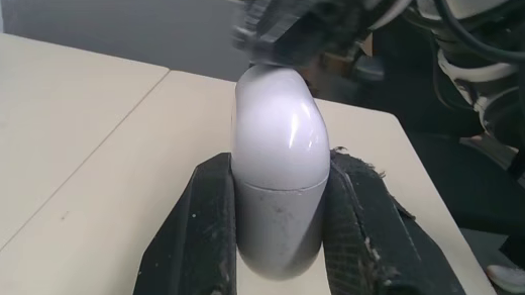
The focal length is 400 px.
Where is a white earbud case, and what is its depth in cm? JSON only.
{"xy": [279, 180], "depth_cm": 7.4}
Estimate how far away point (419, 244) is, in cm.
6.3
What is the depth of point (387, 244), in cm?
6.2
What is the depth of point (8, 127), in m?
0.420
